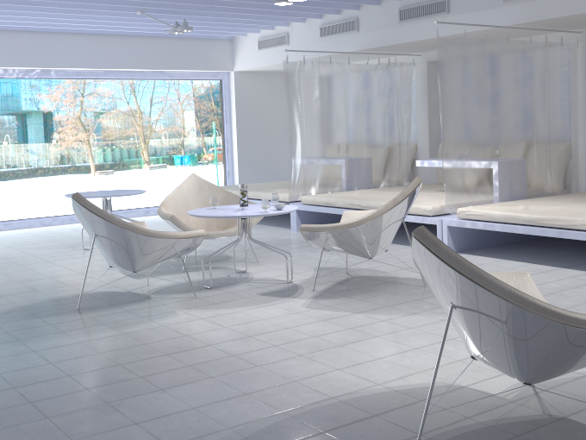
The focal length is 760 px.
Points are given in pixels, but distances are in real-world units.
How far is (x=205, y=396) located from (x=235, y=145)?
8.15 meters

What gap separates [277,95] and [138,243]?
697cm

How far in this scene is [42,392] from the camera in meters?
3.38

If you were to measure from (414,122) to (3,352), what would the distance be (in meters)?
6.85

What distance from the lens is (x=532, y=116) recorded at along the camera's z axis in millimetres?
7219

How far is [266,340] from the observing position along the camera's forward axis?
4094 mm

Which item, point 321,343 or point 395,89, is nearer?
point 321,343

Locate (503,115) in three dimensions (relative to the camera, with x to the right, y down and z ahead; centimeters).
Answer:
(192, -95, 693)

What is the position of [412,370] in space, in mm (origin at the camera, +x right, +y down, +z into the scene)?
(541, 679, 3507)

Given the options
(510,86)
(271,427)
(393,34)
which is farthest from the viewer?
(393,34)

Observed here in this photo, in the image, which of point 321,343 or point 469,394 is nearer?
point 469,394

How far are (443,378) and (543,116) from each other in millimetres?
4610

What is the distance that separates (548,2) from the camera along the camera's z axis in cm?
666

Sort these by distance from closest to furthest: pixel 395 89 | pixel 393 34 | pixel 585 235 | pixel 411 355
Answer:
pixel 411 355, pixel 585 235, pixel 393 34, pixel 395 89

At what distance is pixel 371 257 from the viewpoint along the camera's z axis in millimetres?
5243

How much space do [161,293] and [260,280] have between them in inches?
29.9

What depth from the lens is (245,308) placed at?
4842 mm

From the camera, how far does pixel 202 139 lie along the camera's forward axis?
1283 cm

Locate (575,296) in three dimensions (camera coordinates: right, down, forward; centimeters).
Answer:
(177, 48, 484)

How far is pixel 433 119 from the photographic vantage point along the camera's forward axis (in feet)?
30.8

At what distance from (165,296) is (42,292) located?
1.00 metres

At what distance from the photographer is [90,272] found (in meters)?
6.34

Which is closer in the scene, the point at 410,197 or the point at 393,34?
the point at 410,197
